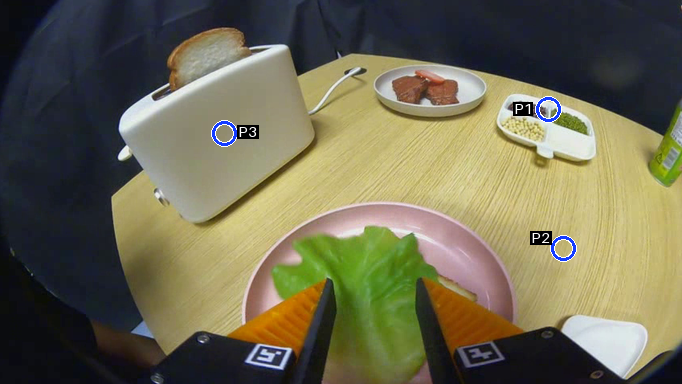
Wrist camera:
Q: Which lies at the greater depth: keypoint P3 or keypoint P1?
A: Keypoint P1.
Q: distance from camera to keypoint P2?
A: About 17.9 centimetres.
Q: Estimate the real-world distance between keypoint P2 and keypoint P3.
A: About 36.6 centimetres.
